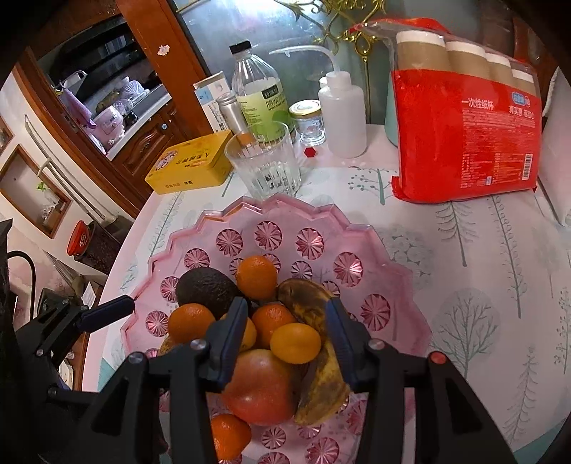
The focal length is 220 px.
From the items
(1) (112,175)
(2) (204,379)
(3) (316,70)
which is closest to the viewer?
(2) (204,379)

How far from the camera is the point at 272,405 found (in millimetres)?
123

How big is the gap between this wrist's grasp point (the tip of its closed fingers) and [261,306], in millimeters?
67

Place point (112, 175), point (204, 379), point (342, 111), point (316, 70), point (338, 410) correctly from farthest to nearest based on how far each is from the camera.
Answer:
point (112, 175), point (316, 70), point (342, 111), point (338, 410), point (204, 379)

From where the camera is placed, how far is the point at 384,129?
1.052 feet

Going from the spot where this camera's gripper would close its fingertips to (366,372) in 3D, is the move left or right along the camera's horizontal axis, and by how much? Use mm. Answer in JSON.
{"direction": "right", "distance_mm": 27}

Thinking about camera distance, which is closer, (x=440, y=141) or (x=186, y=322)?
(x=186, y=322)

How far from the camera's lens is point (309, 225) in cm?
19.5

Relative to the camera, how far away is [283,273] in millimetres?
217

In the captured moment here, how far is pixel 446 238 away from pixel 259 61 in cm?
34.4

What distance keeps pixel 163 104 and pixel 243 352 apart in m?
1.513

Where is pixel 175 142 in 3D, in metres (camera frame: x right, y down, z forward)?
(-0.737, -0.685, 1.204)

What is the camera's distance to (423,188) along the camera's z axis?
207mm

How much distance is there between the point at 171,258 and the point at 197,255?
30 mm

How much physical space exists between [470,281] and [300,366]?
0.199 metres

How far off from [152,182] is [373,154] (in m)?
0.410

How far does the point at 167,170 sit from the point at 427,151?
1.336 ft

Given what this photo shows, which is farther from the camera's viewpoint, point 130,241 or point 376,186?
point 130,241

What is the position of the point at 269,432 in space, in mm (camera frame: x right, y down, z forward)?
(-15, 165, 140)

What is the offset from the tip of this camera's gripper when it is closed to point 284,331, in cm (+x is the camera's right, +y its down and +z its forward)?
(-0.3, 2.4, 1.7)

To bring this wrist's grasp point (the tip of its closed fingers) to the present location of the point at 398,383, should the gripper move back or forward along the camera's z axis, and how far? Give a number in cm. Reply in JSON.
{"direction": "back", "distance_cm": 7.8}

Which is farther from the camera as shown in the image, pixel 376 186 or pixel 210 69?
pixel 210 69

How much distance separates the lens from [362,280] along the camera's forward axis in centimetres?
16.7

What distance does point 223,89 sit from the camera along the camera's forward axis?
0.331 meters

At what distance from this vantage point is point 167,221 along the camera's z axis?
344 mm

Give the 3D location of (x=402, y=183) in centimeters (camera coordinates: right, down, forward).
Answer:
(13.5, -7.3, 22.3)

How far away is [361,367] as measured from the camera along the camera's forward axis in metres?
0.066
